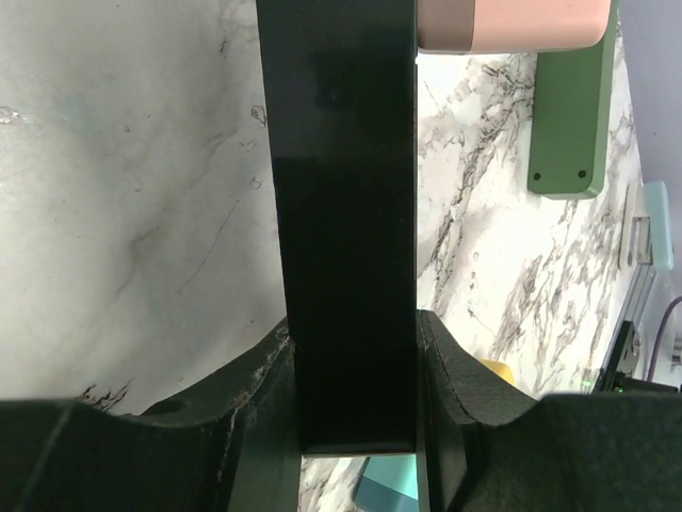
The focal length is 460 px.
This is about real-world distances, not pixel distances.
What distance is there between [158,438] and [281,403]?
54 mm

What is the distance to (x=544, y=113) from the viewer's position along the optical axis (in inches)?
12.72

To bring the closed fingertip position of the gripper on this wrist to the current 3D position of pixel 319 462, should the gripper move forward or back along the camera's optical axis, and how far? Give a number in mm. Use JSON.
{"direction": "forward", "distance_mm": 54}

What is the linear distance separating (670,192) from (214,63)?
0.665 meters

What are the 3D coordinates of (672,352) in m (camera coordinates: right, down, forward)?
(0.571, 0.166, 0.733)

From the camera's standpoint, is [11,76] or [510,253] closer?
[11,76]

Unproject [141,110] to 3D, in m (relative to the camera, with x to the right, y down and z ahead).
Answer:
(-0.060, -0.044, 0.147)

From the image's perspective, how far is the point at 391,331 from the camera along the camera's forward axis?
0.359 ft

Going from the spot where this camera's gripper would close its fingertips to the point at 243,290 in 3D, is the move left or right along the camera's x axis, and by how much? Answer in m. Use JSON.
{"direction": "left", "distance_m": 0.043}

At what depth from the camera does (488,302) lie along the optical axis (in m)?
0.298

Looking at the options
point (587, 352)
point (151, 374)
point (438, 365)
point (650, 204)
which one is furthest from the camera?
point (650, 204)

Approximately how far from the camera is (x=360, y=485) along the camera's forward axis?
21.8cm

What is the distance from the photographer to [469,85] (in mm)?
270

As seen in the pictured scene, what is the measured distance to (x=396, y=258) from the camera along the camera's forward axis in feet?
0.342

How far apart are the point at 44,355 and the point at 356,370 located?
87 mm

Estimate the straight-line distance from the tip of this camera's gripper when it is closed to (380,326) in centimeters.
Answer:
4.0

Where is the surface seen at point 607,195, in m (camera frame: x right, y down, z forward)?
(0.281, -0.064, 0.459)

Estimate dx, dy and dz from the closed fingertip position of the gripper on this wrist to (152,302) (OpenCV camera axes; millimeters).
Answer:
(-67, -6, 3)

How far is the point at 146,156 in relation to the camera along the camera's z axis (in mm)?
148

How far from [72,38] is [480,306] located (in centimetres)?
24.4

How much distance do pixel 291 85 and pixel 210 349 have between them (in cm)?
10.4

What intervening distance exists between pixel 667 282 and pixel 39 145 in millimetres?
812

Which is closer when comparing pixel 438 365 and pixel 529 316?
pixel 438 365

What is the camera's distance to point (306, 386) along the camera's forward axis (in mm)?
115

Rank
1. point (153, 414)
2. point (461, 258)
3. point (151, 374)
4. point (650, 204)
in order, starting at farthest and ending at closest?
point (650, 204) → point (461, 258) → point (151, 374) → point (153, 414)

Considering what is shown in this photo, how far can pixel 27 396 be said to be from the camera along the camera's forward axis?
13.1 cm

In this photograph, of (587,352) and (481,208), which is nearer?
(481,208)
